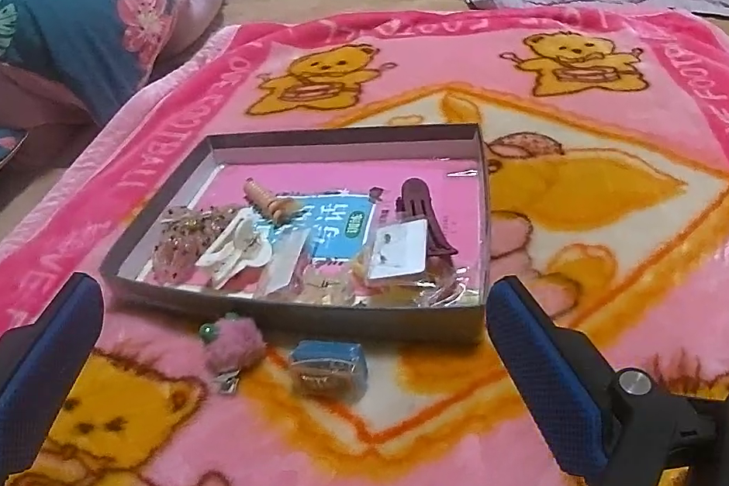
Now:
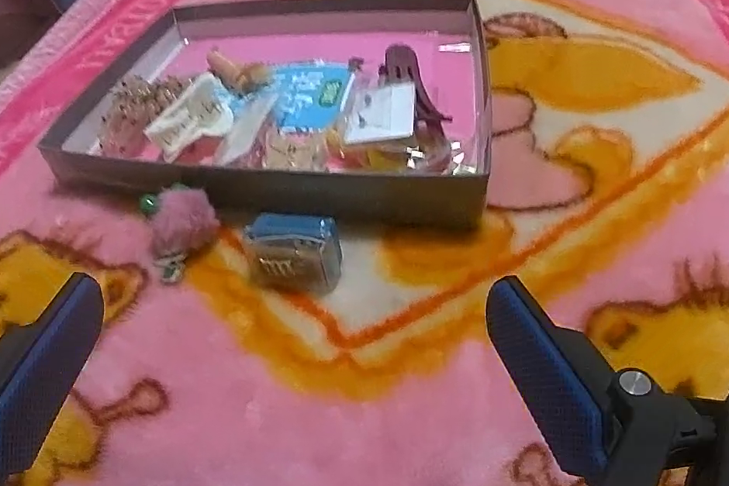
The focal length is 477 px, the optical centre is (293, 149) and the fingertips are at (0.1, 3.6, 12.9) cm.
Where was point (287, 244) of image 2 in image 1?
[324, 366]
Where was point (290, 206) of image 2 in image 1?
[325, 332]
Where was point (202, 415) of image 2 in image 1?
out of view
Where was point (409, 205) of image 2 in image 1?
[422, 328]
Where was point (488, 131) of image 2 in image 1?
[489, 255]
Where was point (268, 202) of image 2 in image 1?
[306, 327]
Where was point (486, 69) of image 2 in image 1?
[489, 195]
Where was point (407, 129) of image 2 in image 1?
[420, 266]
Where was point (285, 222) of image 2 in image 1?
[321, 347]
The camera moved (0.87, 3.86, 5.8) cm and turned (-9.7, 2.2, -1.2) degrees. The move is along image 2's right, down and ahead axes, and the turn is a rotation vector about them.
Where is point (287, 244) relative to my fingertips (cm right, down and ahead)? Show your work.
In image 1: (324, 366)
Lens distortion: too large to triangulate
Depth by eye ≈ 22.6 cm
Right of the camera = (x - centre x) * depth / focal length = (287 - 293) * 22.6 / 477 = -0.3 cm
Down from the camera = (y - centre y) * depth / focal length = (244 - 149) * 22.6 / 477 = 4.5 cm
Offset = (right, down, depth) - fingertips = (-0.3, 4.5, 22.6) - (0.1, 3.6, 12.9) = (-0.4, 0.9, 9.7) cm
Would closing now pinch that exact spot? no
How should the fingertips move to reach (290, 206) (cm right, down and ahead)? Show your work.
In image 1: (325, 332)
Lens distortion: too large to triangulate
Depth by eye ≈ 26.7 cm
Right of the camera = (x - centre x) * depth / focal length = (290 - 293) * 26.7 / 477 = -0.2 cm
Down from the camera = (y - centre y) * depth / focal length = (206 - 149) * 26.7 / 477 = 3.2 cm
Offset = (right, down, depth) - fingertips = (-0.2, 3.2, 26.7) - (0.1, 3.6, 12.9) = (-0.3, -0.4, 13.8) cm
Would closing now pinch that exact spot? no
